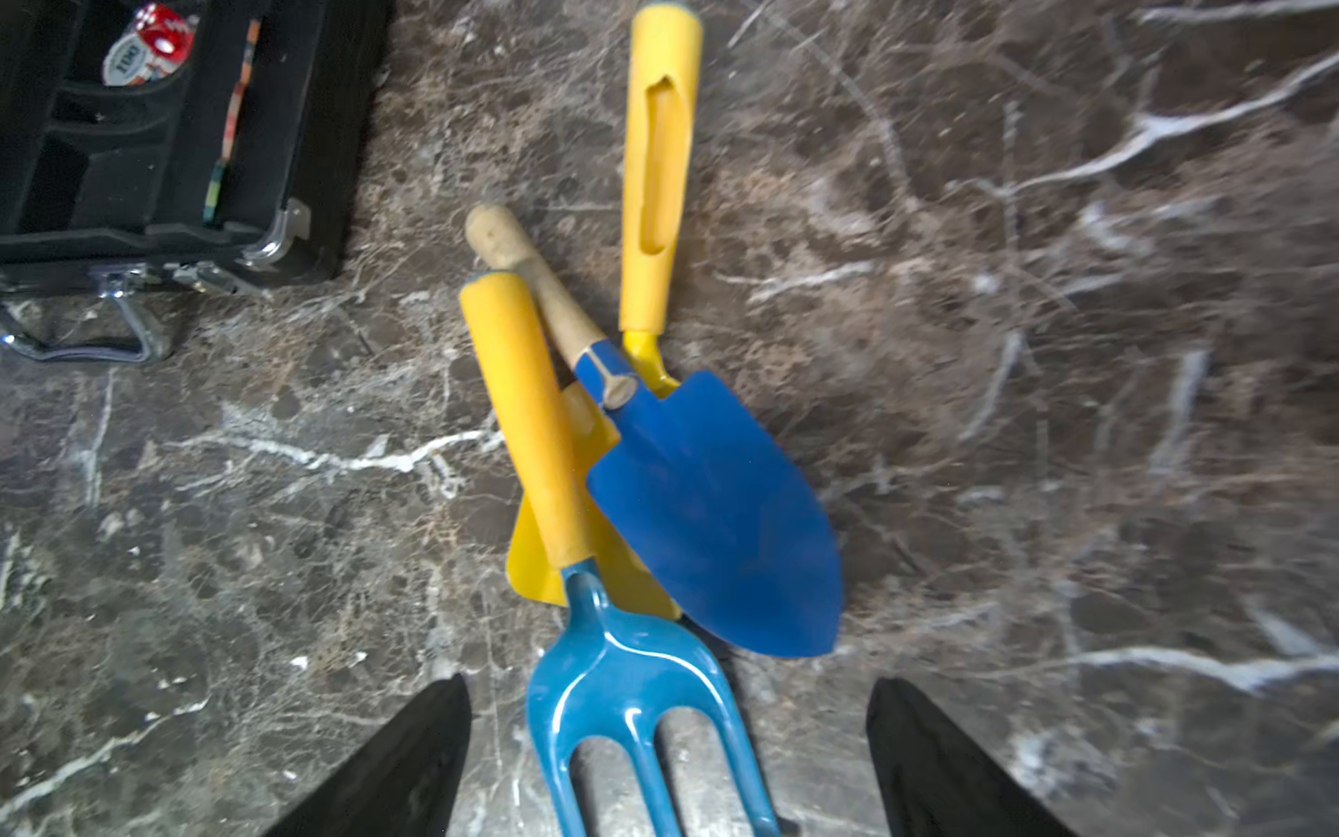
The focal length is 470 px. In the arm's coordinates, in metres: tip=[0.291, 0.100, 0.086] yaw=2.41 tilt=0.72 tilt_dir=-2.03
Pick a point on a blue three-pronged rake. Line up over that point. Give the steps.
Blue three-pronged rake: at (623, 673)
Where the gripper would land: (709, 640)
Offset right in the picture ≈ -0.030 m
Offset up in the picture ≈ -0.011 m
Picture right, in the arm's axes = (cos(yaw), sin(yaw)) = (cos(2.41), sin(2.41)) = (-0.744, 0.668)
Picture up, in the arm's axes = (-sin(yaw), cos(yaw)) = (-0.668, -0.744)
Move = offset right × picture right + offset up × picture up = -0.030 × (-0.744, 0.668) + (-0.011) × (-0.668, -0.744) = (0.030, -0.012) m
Target = tip + move = (0.291, 0.100) + (0.030, -0.012) = (0.321, 0.088) m
Distance to move = √(0.030² + (-0.012)²) = 0.032 m
Lined up before the move (within 0.02 m)? 0.032 ≥ 0.02, so no
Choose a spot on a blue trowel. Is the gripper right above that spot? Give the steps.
Blue trowel: at (717, 521)
Where the gripper would land: (709, 640)
Offset right in the picture ≈ 0.003 m
Offset up in the picture ≈ 0.037 m
Picture right, in the arm's axes = (cos(yaw), sin(yaw)) = (cos(2.41), sin(2.41)) = (-0.744, 0.668)
Picture up, in the arm's axes = (-sin(yaw), cos(yaw)) = (-0.668, -0.744)
Move = offset right × picture right + offset up × picture up = 0.003 × (-0.744, 0.668) + 0.037 × (-0.668, -0.744) = (-0.027, -0.026) m
Target = tip + move = (0.291, 0.100) + (-0.027, -0.026) = (0.264, 0.074) m
Distance to move = √((-0.027)² + (-0.026)²) = 0.037 m
Lined up (within 0.02 m)? 0.037 ≥ 0.02, so no
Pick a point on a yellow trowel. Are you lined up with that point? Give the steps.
Yellow trowel: at (657, 167)
Where the gripper would land: (709, 640)
Offset right in the picture ≈ -0.014 m
Offset up in the picture ≈ 0.153 m
Picture right, in the arm's axes = (cos(yaw), sin(yaw)) = (cos(2.41), sin(2.41)) = (-0.744, 0.668)
Picture up, in the arm's axes = (-sin(yaw), cos(yaw)) = (-0.668, -0.744)
Move = offset right × picture right + offset up × picture up = -0.014 × (-0.744, 0.668) + 0.153 × (-0.668, -0.744) = (-0.092, -0.123) m
Target = tip + move = (0.291, 0.100) + (-0.092, -0.123) = (0.199, -0.023) m
Distance to move = √((-0.092)² + (-0.123)²) = 0.154 m
Lined up (within 0.02 m)? 0.154 ≥ 0.02, so no
